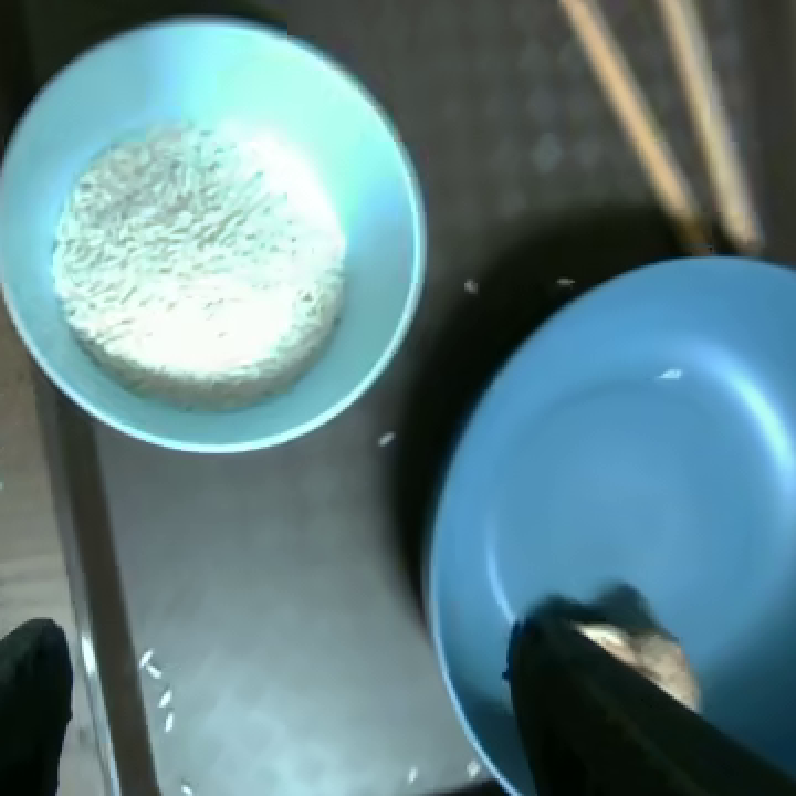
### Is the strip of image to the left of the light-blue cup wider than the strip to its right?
no

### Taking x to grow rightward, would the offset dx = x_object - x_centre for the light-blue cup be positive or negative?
negative

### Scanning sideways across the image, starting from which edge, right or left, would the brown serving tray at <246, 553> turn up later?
right

